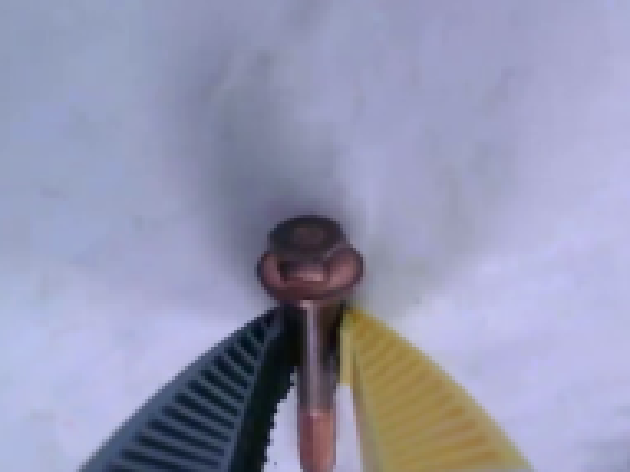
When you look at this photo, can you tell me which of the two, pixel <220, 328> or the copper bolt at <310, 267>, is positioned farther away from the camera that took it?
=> Pixel <220, 328>
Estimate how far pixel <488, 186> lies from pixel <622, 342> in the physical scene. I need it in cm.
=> ~5.0 cm
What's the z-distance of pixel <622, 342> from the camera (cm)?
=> ~11.7 cm
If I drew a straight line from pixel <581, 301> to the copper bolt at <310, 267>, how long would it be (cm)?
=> ~6.0 cm
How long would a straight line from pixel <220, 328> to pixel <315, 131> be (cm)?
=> ~5.5 cm
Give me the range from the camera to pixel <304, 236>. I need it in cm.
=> ~10.6 cm
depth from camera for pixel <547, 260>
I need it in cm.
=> ~11.0 cm
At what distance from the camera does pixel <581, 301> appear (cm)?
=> ~11.3 cm
